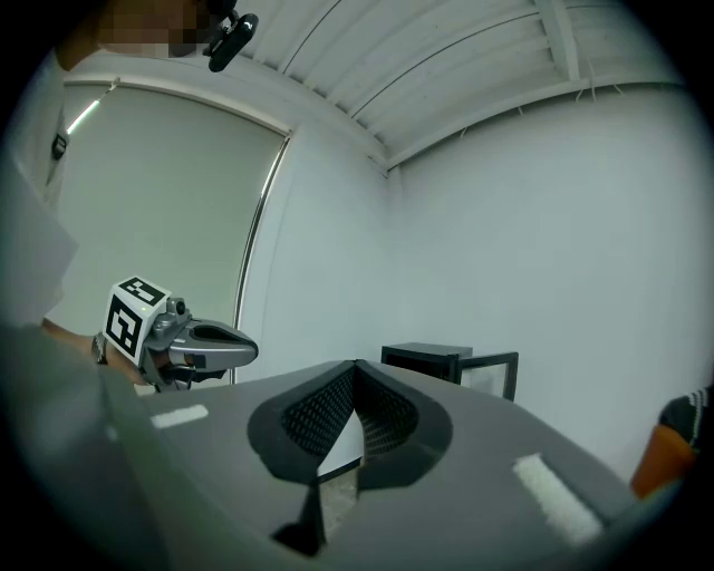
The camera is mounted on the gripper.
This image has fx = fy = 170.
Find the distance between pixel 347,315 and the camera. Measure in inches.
40.1
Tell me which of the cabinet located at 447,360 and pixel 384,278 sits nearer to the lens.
cabinet located at 447,360
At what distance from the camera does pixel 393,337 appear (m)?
1.212
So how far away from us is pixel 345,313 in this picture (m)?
1.009
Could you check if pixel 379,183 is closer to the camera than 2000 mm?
Yes
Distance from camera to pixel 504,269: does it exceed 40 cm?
Yes
